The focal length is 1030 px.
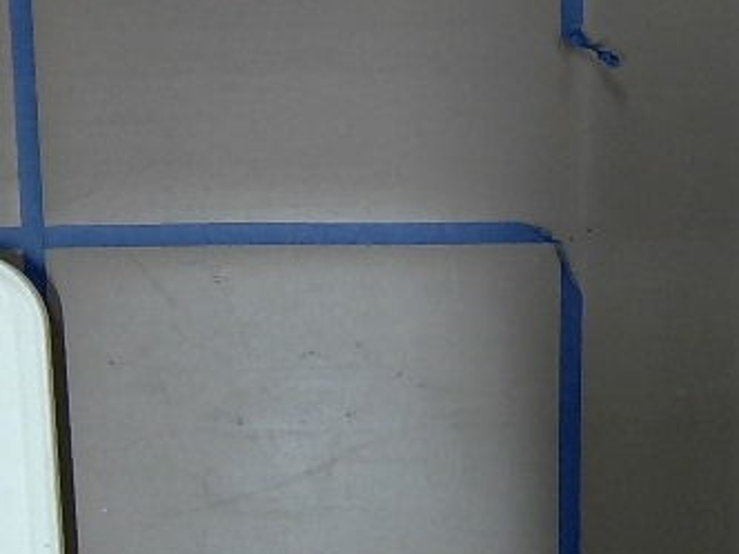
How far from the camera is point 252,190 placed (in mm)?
462

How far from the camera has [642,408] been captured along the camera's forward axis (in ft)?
1.494

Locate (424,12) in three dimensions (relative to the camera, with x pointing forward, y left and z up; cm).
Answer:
(44.1, -2.3, 11.4)

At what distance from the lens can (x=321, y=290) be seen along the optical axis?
0.465 m

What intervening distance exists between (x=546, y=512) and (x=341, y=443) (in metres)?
0.098

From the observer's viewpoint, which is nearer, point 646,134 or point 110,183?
point 646,134

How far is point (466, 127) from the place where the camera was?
0.446m

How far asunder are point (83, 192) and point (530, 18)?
0.688 feet

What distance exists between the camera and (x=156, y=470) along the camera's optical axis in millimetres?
486

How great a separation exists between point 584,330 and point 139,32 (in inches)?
9.18

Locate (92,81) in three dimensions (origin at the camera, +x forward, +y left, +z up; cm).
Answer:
(46.3, 11.9, 8.5)

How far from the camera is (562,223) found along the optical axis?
1.468 feet

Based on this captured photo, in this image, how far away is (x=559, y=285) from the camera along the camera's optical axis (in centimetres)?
45.2

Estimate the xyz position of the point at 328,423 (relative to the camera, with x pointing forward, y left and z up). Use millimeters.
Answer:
(474, 18, -66)

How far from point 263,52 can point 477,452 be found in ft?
0.660

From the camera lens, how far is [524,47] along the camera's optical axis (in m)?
0.438

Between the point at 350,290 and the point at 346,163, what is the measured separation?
56mm

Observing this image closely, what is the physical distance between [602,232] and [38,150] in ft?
0.817

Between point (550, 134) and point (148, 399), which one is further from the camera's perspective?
point (148, 399)

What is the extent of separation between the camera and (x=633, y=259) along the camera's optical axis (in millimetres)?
446

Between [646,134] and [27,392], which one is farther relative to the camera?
[27,392]
